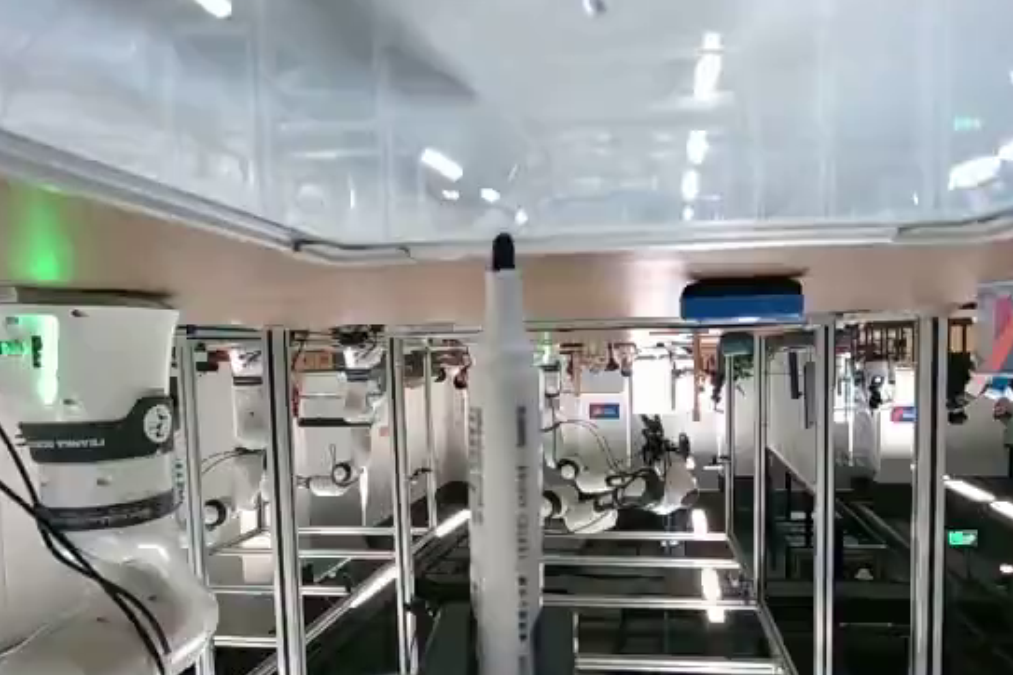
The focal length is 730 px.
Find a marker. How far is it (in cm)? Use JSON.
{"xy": [504, 407], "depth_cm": 13.5}
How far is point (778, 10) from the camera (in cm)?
11.6
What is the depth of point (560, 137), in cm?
17.9
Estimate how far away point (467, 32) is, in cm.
12.1
